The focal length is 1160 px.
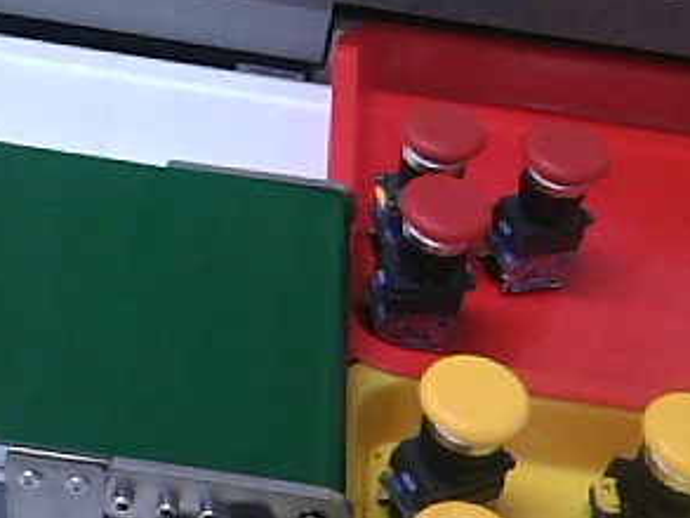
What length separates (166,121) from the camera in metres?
0.606

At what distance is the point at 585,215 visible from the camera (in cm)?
53.3

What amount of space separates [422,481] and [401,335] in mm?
95

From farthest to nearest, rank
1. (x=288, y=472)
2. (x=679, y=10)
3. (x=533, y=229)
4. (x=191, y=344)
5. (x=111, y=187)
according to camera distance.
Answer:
(x=679, y=10), (x=533, y=229), (x=111, y=187), (x=191, y=344), (x=288, y=472)

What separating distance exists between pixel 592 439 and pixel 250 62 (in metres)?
0.295

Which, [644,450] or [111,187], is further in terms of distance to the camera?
[111,187]

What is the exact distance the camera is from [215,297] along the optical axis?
0.425 metres

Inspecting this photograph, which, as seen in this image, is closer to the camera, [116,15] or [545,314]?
[545,314]

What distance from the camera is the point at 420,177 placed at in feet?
1.581

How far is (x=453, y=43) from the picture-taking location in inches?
24.96

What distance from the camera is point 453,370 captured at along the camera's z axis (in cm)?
40.9

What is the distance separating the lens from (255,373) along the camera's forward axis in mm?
403

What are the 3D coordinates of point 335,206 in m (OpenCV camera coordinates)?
(-0.004, -0.021, 0.473)

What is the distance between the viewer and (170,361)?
40.0 cm

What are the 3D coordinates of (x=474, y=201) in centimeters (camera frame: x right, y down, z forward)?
(5.1, -2.3, 47.5)

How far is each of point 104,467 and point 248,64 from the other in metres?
0.340

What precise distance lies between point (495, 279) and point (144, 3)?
0.242m

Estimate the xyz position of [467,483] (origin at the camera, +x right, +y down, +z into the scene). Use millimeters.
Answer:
(42, 79, 414)

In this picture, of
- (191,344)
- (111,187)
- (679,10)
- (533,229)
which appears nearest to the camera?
(191,344)

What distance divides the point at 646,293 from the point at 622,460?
0.147m

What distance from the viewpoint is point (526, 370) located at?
1.570 feet

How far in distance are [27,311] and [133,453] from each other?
71 mm
